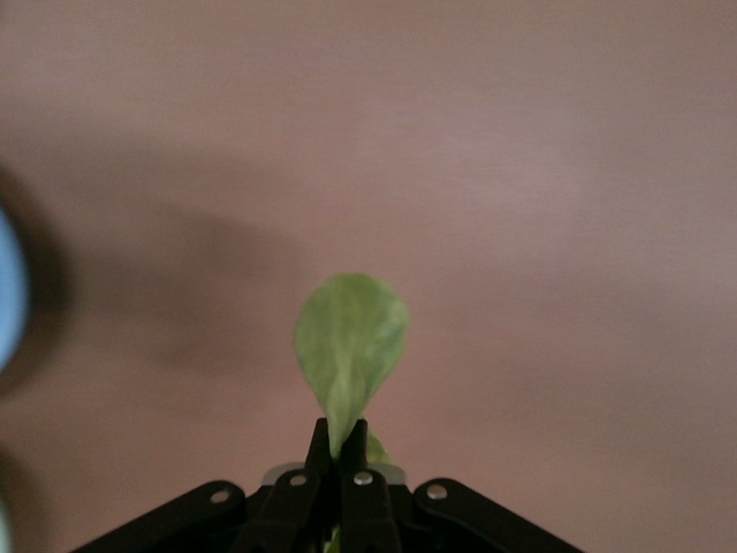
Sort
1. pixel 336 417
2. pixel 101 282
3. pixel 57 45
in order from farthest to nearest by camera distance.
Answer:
1. pixel 101 282
2. pixel 57 45
3. pixel 336 417

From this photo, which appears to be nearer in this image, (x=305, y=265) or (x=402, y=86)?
(x=402, y=86)

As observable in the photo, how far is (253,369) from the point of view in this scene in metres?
0.326

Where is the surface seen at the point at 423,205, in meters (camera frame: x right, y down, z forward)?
(0.036, -0.050, 0.308)

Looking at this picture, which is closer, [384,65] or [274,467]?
[384,65]

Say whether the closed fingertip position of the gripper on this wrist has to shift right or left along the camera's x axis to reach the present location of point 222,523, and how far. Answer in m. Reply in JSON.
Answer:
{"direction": "left", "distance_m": 0.024}

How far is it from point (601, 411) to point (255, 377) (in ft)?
0.931

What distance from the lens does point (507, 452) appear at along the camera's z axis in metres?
0.370

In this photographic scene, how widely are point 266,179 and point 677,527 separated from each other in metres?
0.479

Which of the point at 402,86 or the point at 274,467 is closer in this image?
the point at 402,86

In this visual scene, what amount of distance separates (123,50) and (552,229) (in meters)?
0.303

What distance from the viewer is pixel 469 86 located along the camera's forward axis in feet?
0.955

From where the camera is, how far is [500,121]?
0.299 meters

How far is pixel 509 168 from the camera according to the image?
308 mm

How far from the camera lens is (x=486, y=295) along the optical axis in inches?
13.02

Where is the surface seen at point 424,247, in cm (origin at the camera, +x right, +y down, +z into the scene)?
(3.7, -2.2, 31.6)

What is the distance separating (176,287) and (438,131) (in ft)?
0.676

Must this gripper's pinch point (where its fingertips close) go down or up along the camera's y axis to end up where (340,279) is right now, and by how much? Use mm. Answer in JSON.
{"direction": "up", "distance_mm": 59}

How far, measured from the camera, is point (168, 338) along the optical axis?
0.313m

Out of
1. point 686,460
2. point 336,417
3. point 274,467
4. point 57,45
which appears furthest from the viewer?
point 686,460

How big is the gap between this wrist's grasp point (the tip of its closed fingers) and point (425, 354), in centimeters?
18.2

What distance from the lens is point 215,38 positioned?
268mm

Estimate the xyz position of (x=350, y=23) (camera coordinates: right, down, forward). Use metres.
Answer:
(-0.013, -0.157, 0.274)

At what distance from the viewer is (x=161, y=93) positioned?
0.272 m

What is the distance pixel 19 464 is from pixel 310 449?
31.7 cm

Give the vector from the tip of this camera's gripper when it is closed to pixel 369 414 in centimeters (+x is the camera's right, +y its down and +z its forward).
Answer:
(0.9, 4.6, 18.2)

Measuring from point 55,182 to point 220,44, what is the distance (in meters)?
0.135
